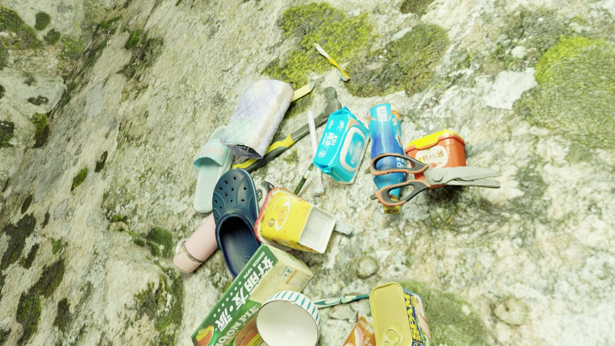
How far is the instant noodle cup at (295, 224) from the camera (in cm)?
85.4
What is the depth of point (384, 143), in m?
0.790
